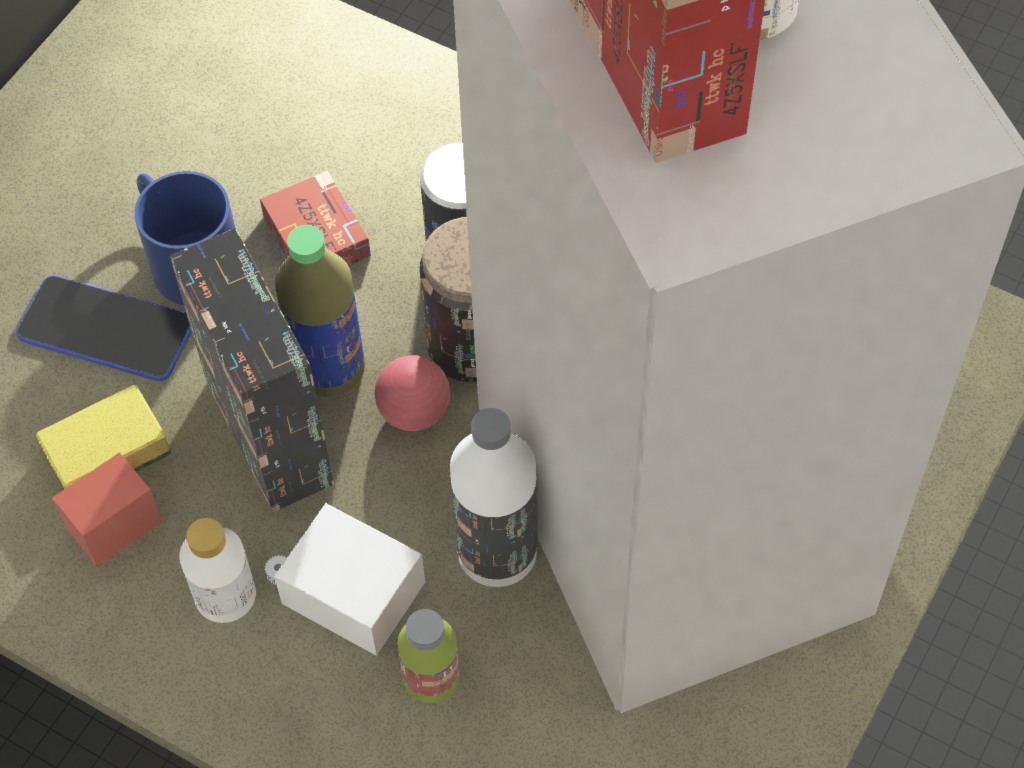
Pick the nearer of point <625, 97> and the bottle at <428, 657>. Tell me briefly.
Point <625, 97>, I think.
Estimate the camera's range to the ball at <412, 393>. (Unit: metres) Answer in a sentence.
That's 1.70m.
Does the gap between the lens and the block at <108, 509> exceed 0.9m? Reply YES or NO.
YES
